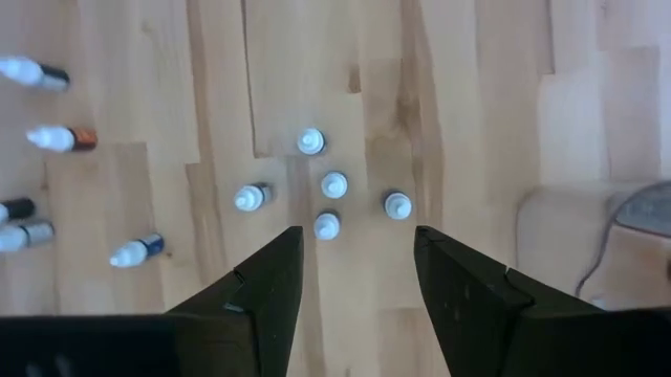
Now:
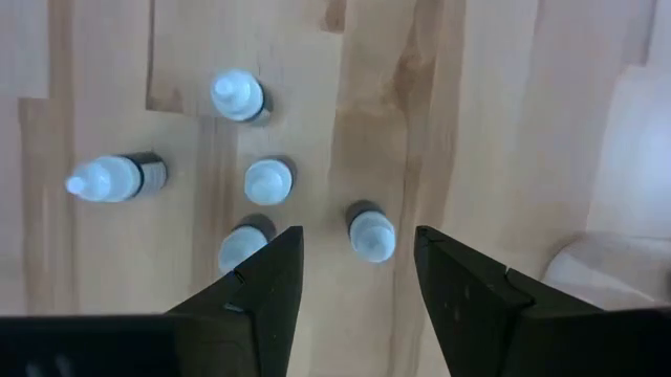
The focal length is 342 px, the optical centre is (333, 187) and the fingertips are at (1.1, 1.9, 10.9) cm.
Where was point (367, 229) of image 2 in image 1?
[394, 201]
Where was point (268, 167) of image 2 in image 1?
[333, 176]
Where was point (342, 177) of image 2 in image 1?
[375, 176]
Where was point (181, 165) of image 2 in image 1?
[279, 186]
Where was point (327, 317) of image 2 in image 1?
[379, 265]
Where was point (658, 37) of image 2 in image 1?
[559, 55]
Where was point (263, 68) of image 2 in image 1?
[318, 121]
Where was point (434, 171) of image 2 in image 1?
[431, 162]
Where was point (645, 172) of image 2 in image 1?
[573, 140]
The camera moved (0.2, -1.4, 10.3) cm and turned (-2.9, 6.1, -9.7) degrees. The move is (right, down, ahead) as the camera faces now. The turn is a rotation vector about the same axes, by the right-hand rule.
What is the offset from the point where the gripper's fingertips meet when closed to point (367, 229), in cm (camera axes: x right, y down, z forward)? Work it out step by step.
In image 1: (394, 201)
Lens distortion: small
Corrected for the turn = (394, 201) rotated by (2.9, -6.1, 9.7) degrees = (355, 191)
Disparity in y = 191 - 229 = -38 px
Pixels from centre = 191 - 187 = 4 px
Depth = (focal length * move down - pixels from centre * move ahead) / disparity = (342 * (-1.4) - 4 * 10.3) / (-38) = (-478.8 - 41.2) / (-38) = -520 / (-38) = 13.7 cm
Right of the camera = (x - centre x) * depth / focal length = (367 - 333) * 13.7 / 342 = 1.4 cm
Down from the camera = (y - centre y) * depth / focal length = (229 - 187) * 13.7 / 342 = 1.7 cm
Offset = (right, down, depth) - fingertips = (1.4, 1.7, 13.7) - (1.1, 1.9, 10.9) = (0.3, -0.2, 2.8) cm
Between the fingers? no
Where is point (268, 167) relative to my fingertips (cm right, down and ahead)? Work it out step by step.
In image 1: (333, 176)
Lens distortion: small
Corrected for the turn = (333, 176) rotated by (2.9, -6.1, 9.7) degrees = (300, 156)
Disparity in x = 300 - 268 = 32 px
Pixels from centre = 300 - 333 = -33 px
Depth = (focal length * move right - pixels from centre * move ahead) / disparity = (342 * 0.2 - (-33) * 10.3) / 32 = (68.4 - (-339.9)) / 32 = 408.3 / 32 = 12.8 cm
Right of the camera = (x - centre x) * depth / focal length = (268 - 333) * 12.8 / 342 = -2.4 cm
Down from the camera = (y - centre y) * depth / focal length = (167 - 187) * 12.8 / 342 = -0.7 cm
Offset = (right, down, depth) - fingertips = (-2.4, -0.7, 12.8) - (1.1, 1.9, 10.9) = (-3.5, -2.6, 1.9) cm
Between the fingers? no
